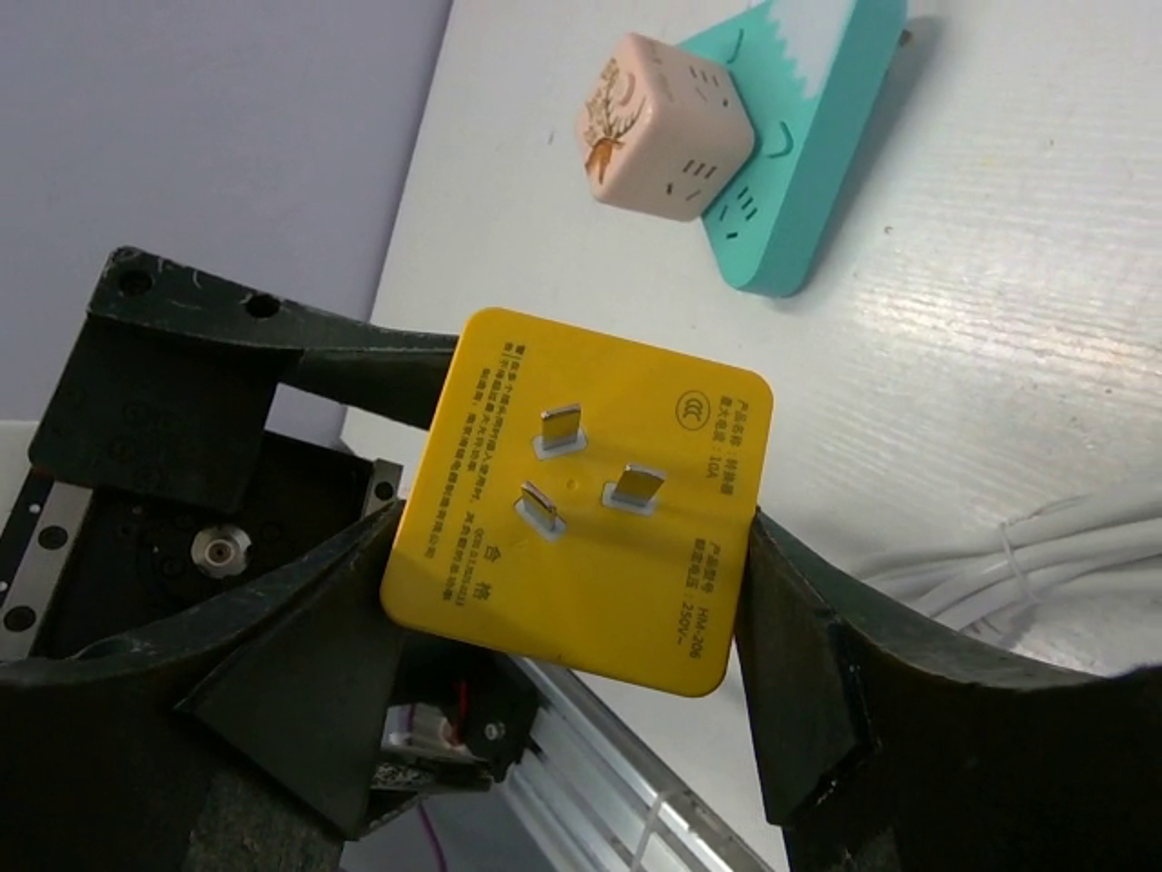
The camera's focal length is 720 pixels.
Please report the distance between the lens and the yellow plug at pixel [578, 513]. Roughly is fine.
12 cm
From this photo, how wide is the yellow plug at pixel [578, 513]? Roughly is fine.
6 cm
